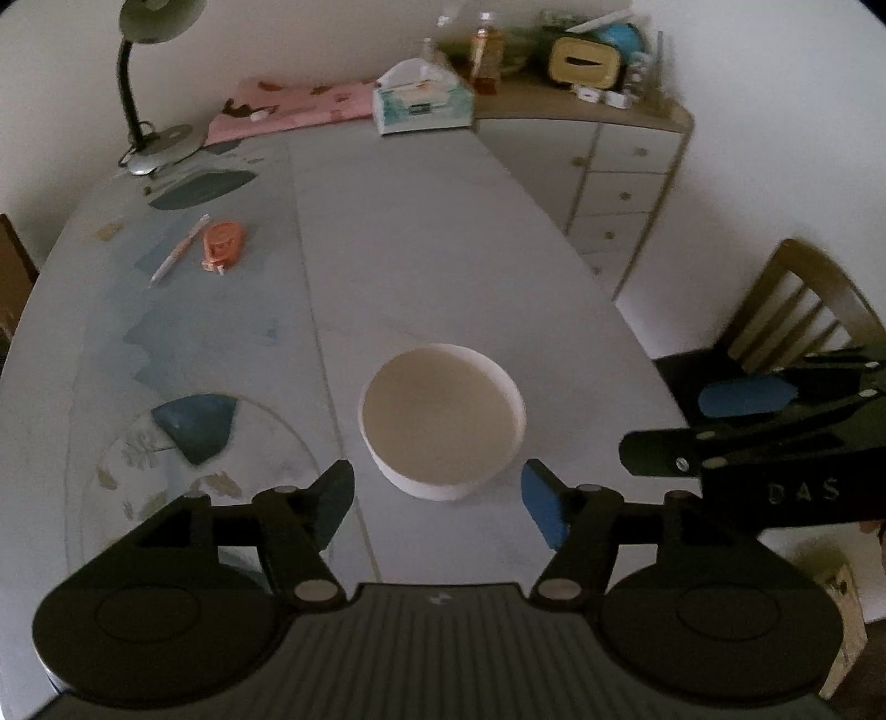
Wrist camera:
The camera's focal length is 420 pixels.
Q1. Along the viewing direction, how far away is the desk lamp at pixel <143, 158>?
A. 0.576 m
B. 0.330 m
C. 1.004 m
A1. A.

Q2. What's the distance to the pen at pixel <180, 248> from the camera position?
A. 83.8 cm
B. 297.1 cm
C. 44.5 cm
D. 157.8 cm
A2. C.

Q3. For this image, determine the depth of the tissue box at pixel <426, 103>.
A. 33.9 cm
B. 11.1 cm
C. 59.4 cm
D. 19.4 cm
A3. C.

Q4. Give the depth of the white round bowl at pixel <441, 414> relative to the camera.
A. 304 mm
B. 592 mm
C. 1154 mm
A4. A.

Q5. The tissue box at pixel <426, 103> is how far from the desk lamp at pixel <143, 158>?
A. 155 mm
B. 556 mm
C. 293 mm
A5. B.

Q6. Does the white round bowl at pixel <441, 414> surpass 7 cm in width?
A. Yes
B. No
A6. A.

